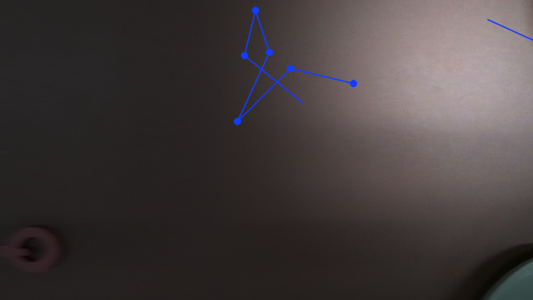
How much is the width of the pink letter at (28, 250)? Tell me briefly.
The pink letter at (28, 250): about 3.6 cm.
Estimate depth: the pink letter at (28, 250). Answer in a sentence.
That's 31.0 cm.
